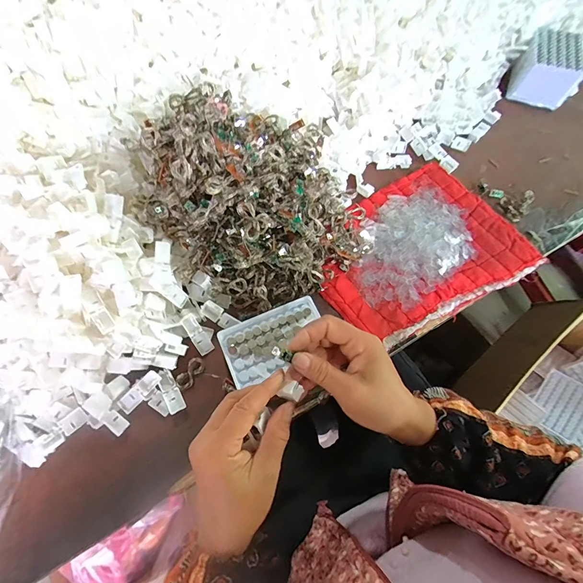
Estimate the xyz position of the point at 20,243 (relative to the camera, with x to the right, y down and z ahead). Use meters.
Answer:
(-0.290, -0.052, 0.362)

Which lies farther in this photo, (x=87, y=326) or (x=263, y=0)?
(x=263, y=0)

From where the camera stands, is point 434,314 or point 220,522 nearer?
point 220,522

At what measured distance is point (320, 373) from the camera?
0.944 ft

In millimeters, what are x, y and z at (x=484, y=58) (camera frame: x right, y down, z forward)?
(364, -438, 636)

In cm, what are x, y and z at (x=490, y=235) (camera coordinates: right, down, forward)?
(30.2, -8.5, 51.2)

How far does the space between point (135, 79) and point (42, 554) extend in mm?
566

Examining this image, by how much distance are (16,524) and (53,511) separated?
0.116ft

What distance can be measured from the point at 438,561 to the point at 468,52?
75.1 centimetres

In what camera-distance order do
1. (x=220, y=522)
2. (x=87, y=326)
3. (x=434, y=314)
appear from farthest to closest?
(x=434, y=314), (x=87, y=326), (x=220, y=522)

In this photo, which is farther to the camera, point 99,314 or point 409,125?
point 409,125

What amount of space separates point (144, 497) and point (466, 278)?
49.3 centimetres

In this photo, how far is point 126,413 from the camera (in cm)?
40.4

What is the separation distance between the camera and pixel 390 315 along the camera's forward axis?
0.459 metres

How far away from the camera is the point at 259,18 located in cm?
49.2

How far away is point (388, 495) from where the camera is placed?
0.425 meters

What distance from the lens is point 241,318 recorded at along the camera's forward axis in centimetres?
44.9

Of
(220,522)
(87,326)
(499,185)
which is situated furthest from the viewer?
(499,185)

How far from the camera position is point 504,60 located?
66.0 cm

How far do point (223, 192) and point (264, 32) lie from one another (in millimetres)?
279

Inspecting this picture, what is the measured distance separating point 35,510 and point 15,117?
0.435 metres

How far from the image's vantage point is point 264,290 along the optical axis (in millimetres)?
464

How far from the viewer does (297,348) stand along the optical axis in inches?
11.62
